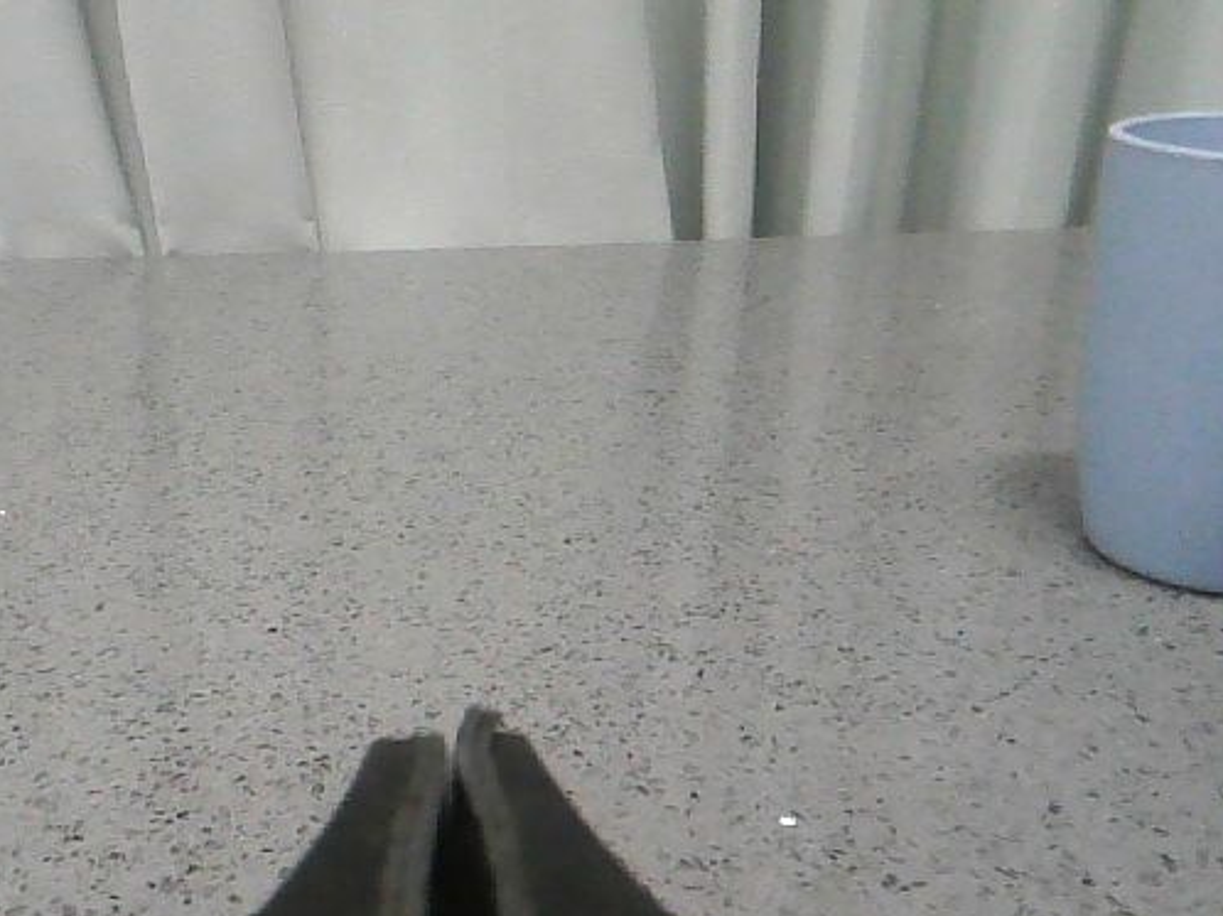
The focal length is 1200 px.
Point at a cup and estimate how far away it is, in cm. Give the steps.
Position in the image: (1160, 349)
Endpoints: (1154, 116), (1154, 578)
Apparent size = 578 - 116 = 462 px
Actual size ≈ 11.4 cm
Distance from the camera = focal length × actual size / apparent size = 1200 × 11.4 / 462 = 29.6 cm
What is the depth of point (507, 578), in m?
0.32
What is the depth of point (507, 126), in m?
0.64
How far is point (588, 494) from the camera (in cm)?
36.5
